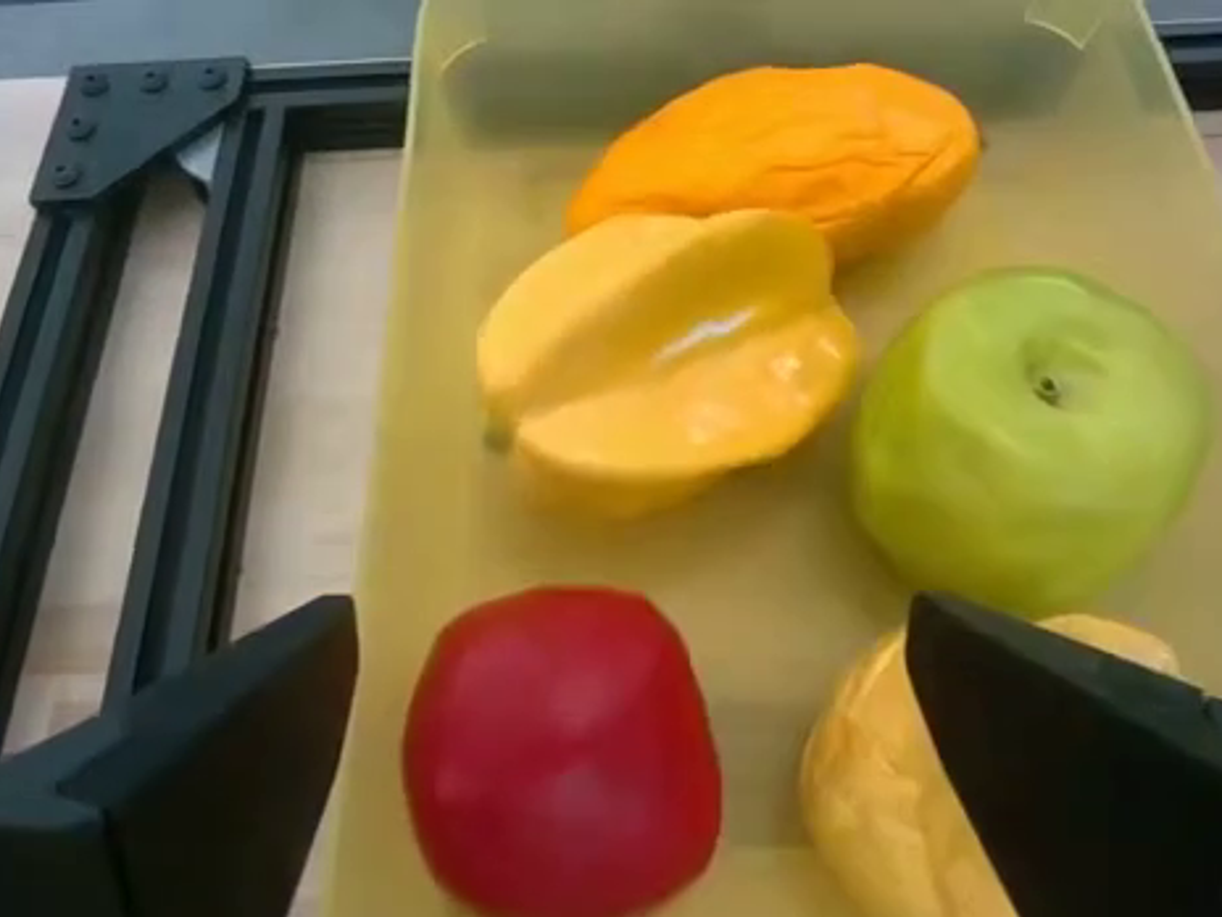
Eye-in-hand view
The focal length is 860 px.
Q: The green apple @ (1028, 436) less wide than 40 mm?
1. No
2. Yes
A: 1.
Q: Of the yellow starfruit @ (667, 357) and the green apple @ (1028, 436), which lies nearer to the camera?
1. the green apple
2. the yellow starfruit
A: 1.
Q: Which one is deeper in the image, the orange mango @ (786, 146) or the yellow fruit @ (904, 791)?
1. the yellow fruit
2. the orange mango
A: 2.
